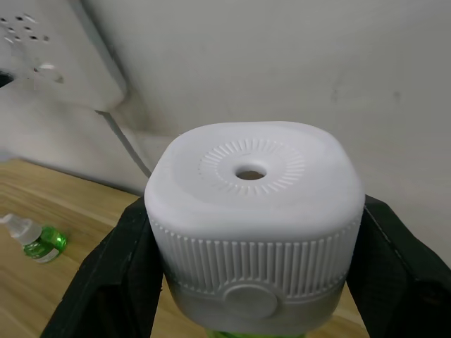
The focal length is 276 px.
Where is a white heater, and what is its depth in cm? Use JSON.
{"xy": [253, 225], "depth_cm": 5.8}
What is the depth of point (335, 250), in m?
0.061
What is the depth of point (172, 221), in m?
0.061
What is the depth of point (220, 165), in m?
0.079
